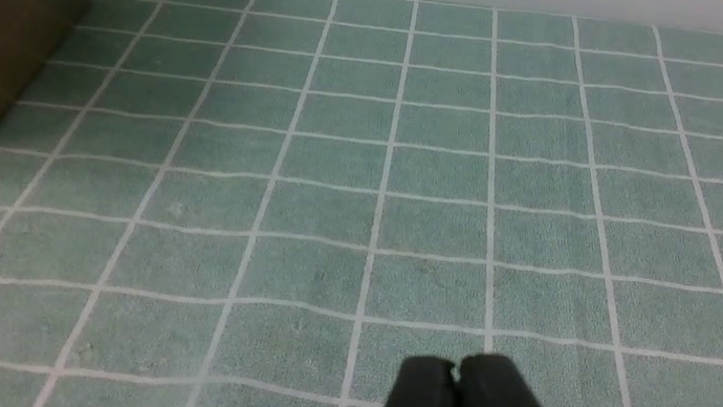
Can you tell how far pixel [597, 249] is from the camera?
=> 0.381 m
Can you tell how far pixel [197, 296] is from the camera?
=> 0.354 m
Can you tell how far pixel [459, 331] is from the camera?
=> 0.341 m
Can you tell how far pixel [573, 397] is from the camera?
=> 0.318 m
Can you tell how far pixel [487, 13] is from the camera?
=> 0.552 m
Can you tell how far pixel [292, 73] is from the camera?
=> 0.486 m
